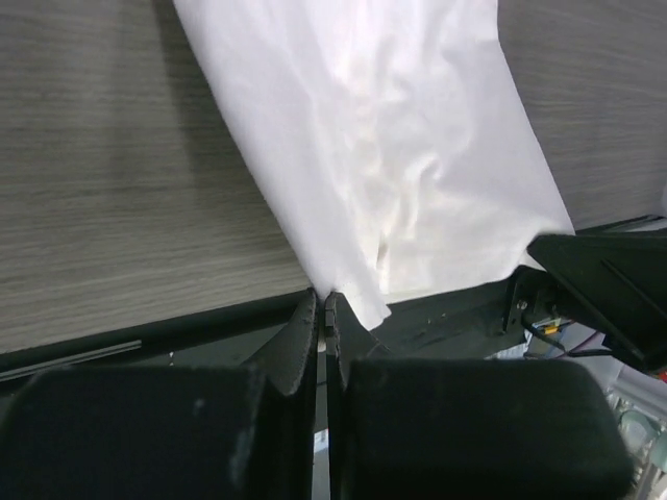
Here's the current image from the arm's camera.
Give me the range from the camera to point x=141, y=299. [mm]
216 millimetres

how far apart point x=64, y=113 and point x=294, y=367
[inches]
6.5 inches

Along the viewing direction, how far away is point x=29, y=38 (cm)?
16.0 centimetres

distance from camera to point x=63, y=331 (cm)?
20.0 centimetres

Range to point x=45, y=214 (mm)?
181 millimetres

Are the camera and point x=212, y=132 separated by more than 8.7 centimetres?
yes

